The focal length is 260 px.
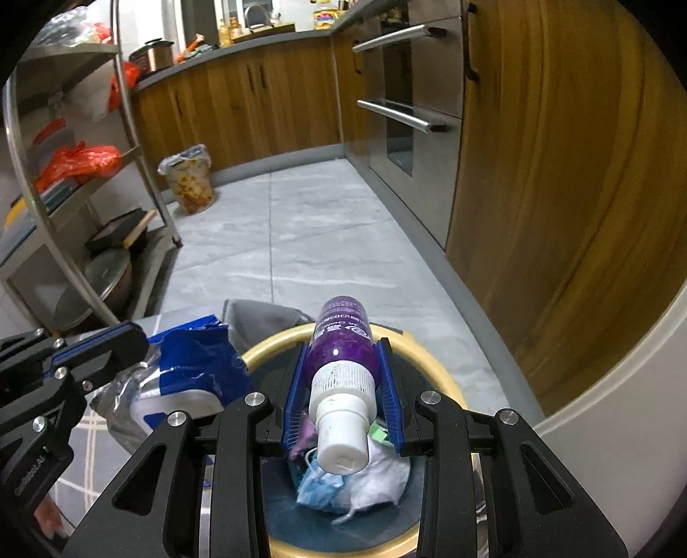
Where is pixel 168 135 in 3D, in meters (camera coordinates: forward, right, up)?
(1.035, -0.963, 0.808)

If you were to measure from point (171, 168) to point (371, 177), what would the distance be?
0.906 m

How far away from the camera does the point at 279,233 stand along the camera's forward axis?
91.6cm

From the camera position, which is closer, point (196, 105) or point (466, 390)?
point (466, 390)

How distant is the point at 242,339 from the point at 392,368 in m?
0.314

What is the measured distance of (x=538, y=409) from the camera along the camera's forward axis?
1.084ft

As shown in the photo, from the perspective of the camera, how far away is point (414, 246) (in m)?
0.795

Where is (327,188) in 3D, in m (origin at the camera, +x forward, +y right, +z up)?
(1.149, -0.076, 0.433)

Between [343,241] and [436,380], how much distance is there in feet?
2.165

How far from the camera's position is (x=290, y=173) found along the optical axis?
1.346 m

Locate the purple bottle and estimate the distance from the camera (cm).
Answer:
(341, 339), 10.4 cm

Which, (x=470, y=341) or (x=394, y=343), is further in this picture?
(x=470, y=341)

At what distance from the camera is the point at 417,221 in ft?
2.369

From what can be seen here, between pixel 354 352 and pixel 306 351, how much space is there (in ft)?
0.077

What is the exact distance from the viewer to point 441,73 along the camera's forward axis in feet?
1.203

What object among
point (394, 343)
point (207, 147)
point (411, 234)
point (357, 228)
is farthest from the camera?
point (207, 147)

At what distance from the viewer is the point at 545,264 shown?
0.962 feet

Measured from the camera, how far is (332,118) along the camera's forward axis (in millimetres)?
1245
